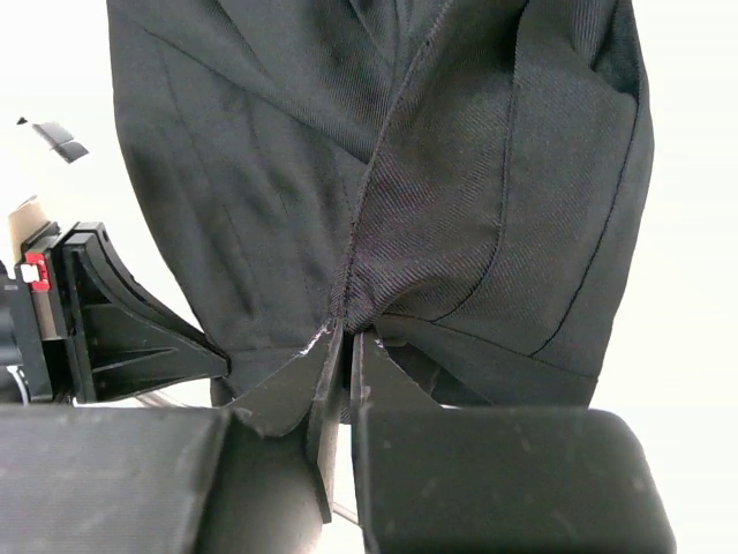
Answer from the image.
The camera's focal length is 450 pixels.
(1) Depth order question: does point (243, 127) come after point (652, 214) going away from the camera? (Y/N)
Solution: Y
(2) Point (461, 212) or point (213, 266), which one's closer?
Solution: point (461, 212)
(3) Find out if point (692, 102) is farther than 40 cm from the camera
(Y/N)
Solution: N
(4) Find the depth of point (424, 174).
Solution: 17.0 cm
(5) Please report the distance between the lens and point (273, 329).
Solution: 27.6 cm
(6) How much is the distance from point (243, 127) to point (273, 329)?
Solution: 11.8 cm
